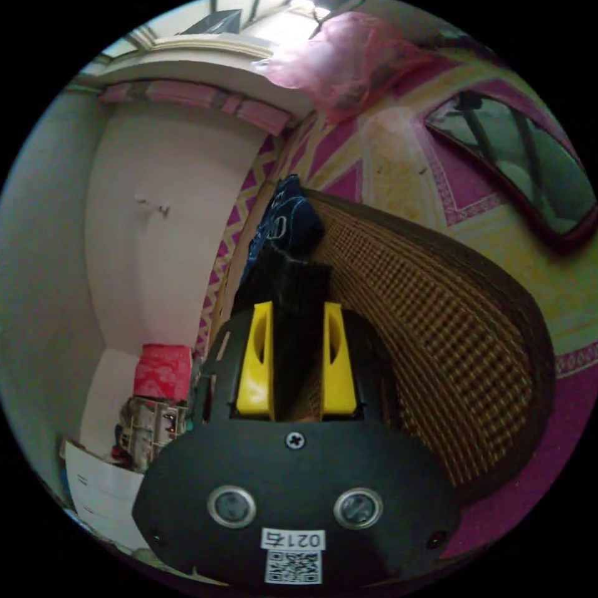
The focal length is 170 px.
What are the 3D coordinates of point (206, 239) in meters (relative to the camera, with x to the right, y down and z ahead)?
(-1.285, -0.831, 2.193)

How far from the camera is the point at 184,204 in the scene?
181.7cm

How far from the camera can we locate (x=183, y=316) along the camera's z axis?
2849 millimetres

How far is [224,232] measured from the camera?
7.223ft

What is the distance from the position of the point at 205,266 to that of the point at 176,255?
1.560ft

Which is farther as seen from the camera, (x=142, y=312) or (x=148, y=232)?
(x=142, y=312)

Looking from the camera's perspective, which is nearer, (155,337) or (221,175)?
(221,175)

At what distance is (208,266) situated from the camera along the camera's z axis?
2.435 m

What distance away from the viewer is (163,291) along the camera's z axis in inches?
95.43

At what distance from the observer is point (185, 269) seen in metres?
2.345

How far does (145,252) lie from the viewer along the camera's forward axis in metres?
1.962

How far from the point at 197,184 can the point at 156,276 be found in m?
1.531

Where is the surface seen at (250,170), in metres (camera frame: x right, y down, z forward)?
(-0.600, -1.601, 1.817)

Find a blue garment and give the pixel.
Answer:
(283, 217)

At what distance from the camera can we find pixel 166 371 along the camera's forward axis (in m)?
2.809

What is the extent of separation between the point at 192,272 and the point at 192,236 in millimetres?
589

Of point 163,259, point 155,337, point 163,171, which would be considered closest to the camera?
point 163,171

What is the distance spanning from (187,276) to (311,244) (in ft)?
9.040
